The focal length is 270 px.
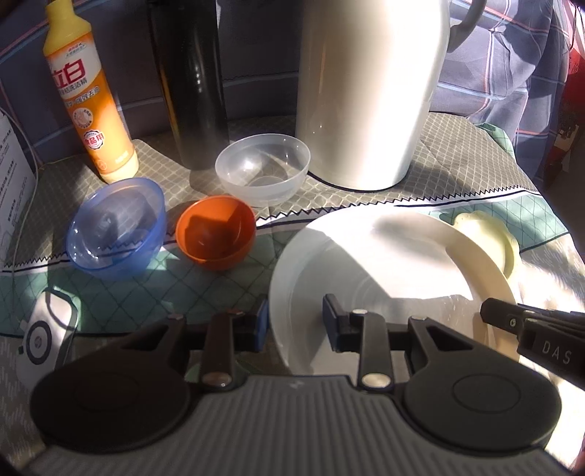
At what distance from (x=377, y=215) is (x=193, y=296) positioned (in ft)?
0.535

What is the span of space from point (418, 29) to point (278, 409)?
0.810ft

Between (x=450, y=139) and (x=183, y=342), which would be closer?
(x=183, y=342)

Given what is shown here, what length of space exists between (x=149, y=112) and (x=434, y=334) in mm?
404

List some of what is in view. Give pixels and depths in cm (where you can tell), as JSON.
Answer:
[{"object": "large white plate", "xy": [366, 264], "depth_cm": 19.7}, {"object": "black flask", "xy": [190, 81], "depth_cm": 22.1}, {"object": "orange bowl", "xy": [216, 231], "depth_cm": 23.5}, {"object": "white gadget", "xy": [48, 330]}, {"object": "orange dish-soap bottle", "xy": [91, 95], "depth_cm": 18.7}, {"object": "clear bowl", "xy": [263, 168]}]

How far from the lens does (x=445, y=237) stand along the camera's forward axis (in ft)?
0.673

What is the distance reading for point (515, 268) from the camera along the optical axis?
0.721 feet

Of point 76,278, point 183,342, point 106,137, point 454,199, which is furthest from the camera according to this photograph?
point 454,199

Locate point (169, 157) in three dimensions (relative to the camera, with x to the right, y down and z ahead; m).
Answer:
(-0.166, -0.105, 0.315)

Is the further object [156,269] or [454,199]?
[454,199]

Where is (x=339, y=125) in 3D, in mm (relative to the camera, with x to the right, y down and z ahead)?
(40, -107, 240)

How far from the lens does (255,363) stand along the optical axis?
0.591ft

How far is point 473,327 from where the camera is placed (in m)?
0.165

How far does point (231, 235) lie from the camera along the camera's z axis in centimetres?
23.4

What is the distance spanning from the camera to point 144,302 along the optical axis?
0.657ft

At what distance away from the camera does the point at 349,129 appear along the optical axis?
239mm

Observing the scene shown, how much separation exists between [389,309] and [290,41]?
329mm

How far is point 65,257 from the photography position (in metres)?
0.217
